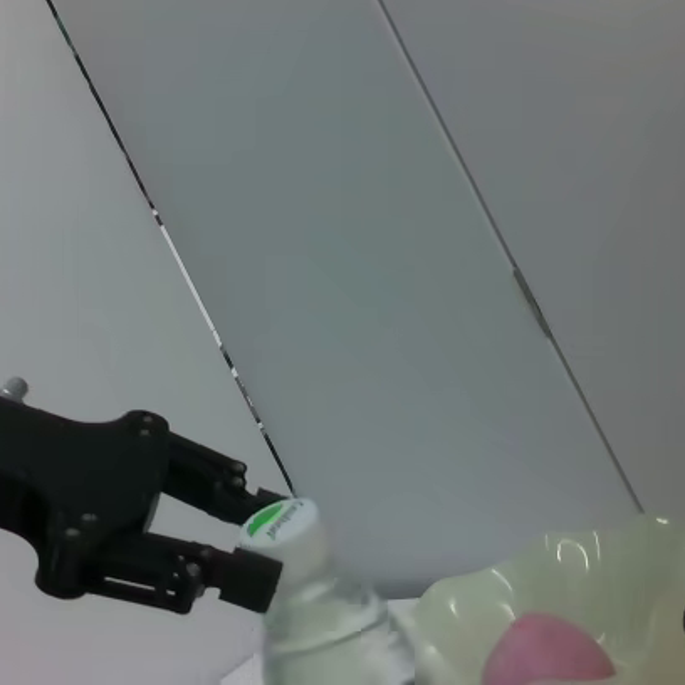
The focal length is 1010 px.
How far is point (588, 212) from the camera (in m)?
0.568
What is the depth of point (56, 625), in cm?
83.1
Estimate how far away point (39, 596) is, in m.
0.830
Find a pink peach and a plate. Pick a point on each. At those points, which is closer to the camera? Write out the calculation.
Pink peach: pixel (546, 655), depth ≈ 48.6 cm
Plate: pixel (610, 576), depth ≈ 57.3 cm
Compare the depths: 48.6 < 57.3
Closer to the camera: pink peach
